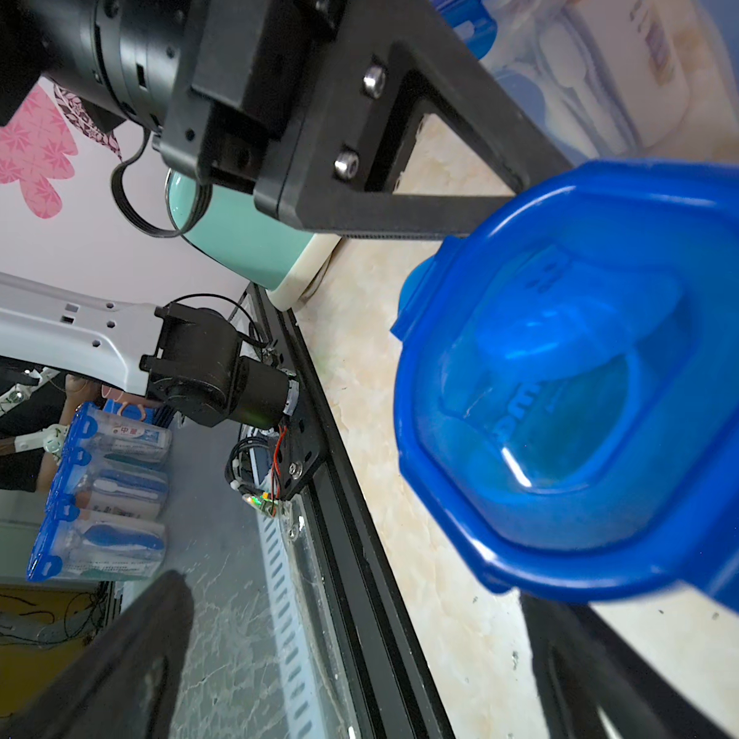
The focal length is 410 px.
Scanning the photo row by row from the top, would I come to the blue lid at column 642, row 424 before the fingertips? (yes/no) yes
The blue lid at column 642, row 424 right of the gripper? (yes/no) yes
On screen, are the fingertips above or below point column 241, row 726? above
